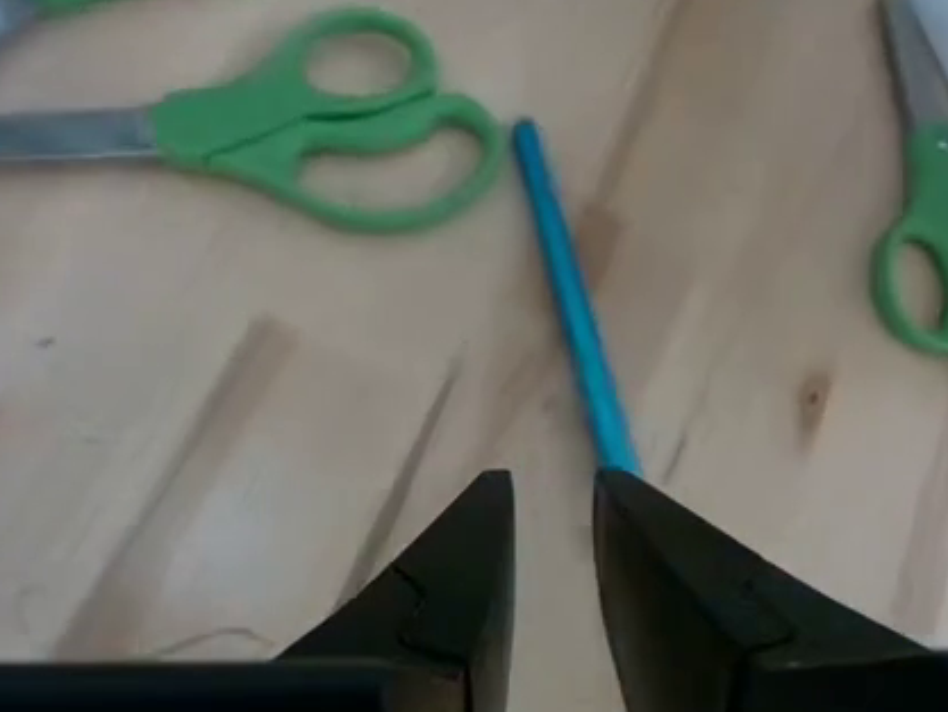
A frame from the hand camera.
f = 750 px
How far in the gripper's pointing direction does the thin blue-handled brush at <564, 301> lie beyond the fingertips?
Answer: 2.9 inches
